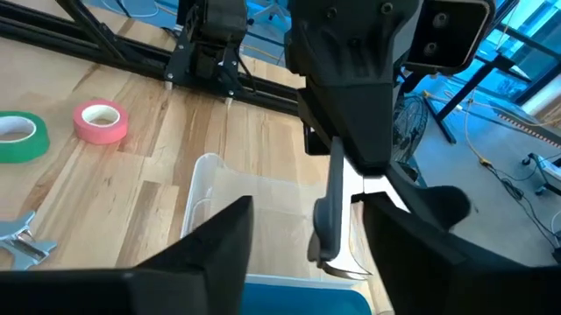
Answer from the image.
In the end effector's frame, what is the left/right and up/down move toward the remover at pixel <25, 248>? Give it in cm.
left 25.2 cm; down 11.5 cm
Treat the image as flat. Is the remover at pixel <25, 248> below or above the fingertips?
below
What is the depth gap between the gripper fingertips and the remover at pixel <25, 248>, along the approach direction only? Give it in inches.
4.6 in
